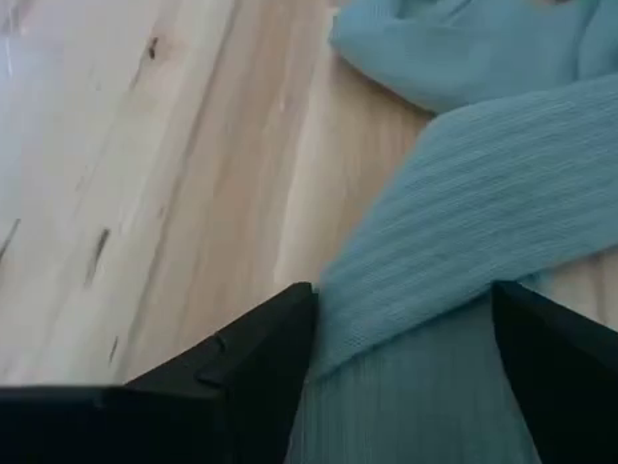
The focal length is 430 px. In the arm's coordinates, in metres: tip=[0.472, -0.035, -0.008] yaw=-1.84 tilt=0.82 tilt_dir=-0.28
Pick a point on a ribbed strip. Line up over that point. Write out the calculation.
Ribbed strip: at (404, 316)
Where the gripper would land: (405, 303)
Gap right in the picture ~ -0.002 m
Gap up in the picture ~ -0.005 m
Picture right, in the arm's axes = (cos(yaw), sin(yaw)) = (cos(-1.84), sin(-1.84)) = (-0.266, -0.964)
Picture up, in the arm's axes = (-sin(yaw), cos(yaw)) = (0.964, -0.266)
Move = gap right * picture right + gap up * picture up = -0.002 * (-0.266, -0.964) + (-0.005) * (0.964, -0.266) = (-0.004, 0.003) m
Goal = tip + move = (0.472, -0.035) + (-0.004, 0.003) = (0.468, -0.032) m
Distance to move = sqrt((-0.004)**2 + 0.003**2) = 0.005 m
Lined up before moving (within 0.02 m)? 0.005 < 0.02, so yes
